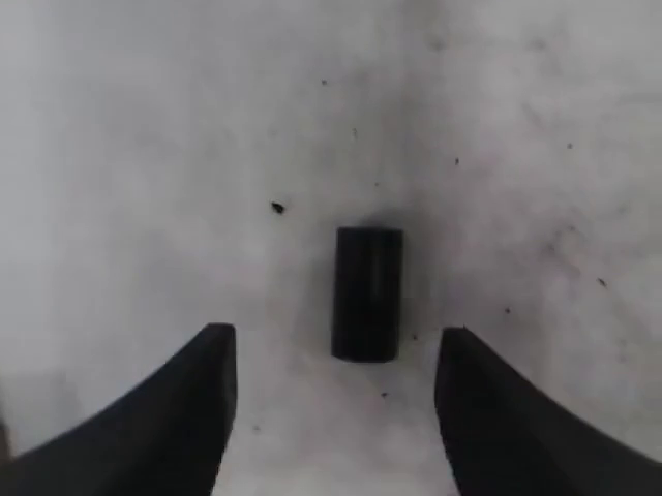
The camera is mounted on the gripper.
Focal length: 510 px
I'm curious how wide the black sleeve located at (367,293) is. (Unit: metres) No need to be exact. It's about 0.02m across.
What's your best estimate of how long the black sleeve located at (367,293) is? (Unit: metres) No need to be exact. Looks like 0.04m.
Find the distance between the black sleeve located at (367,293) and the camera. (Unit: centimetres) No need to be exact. It's about 13cm away.
